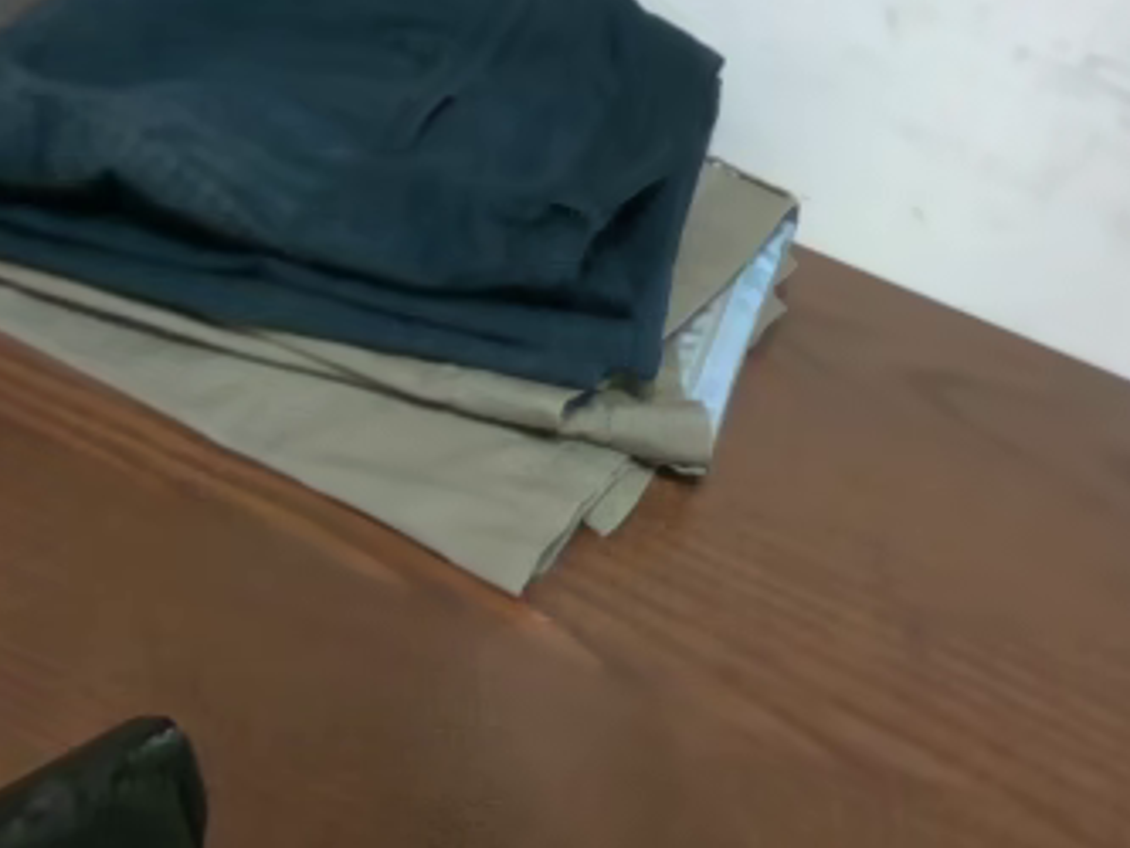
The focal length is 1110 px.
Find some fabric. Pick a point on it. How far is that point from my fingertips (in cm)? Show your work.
Where the fingertips would meet: pixel (715, 772), depth ≈ 9.5 cm
Fabric: pixel (330, 123), depth ≈ 41.8 cm
Ahead = object depth - fingertip depth = 41.8 - 9.5 = 32.3 cm
Right of the fingertips ≈ -14.9 cm
Down from the fingertips ≈ -13.2 cm
Total distance = sqrt(ahead^2 + right^2 + down^2) = sqrt(32.3^2 + (-14.9)^2 + (-13.2)^2) = 37.9 cm
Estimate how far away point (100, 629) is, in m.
0.277
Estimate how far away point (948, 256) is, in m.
0.607
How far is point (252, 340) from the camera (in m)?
0.369
